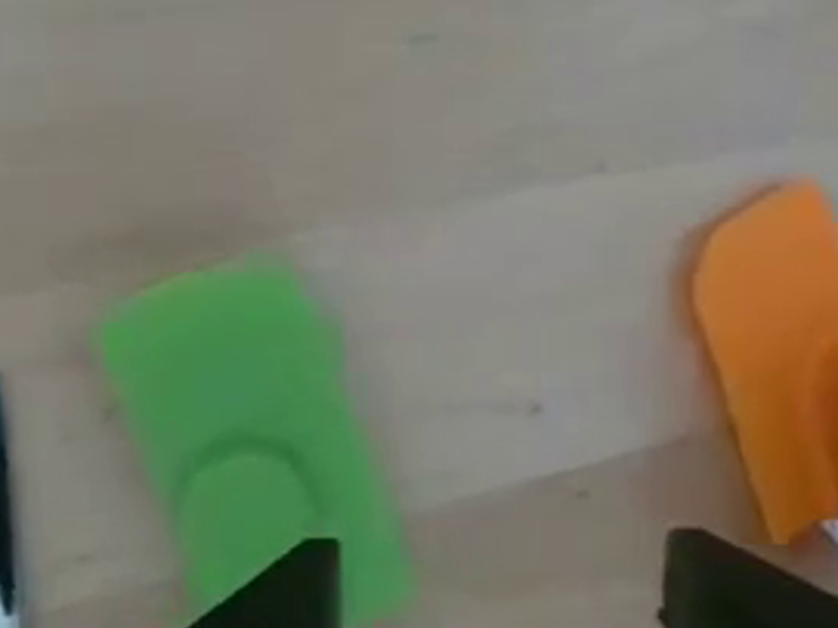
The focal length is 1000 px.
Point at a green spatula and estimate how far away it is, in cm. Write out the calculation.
Pixel: (245, 434)
Edges: (159, 493), (356, 427)
Size in the image = √((356 − 159)² + (493 − 427)²) = 208 px
Physical size ≈ 3.0 cm
Depth = focal length × physical size ÷ size in the image = 1000 × 3.0 ÷ 208 = 14.4 cm
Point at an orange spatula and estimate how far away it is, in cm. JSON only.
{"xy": [796, 400], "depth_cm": 17.4}
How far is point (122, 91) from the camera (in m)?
0.136
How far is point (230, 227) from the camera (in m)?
0.144
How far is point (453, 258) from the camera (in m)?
0.155
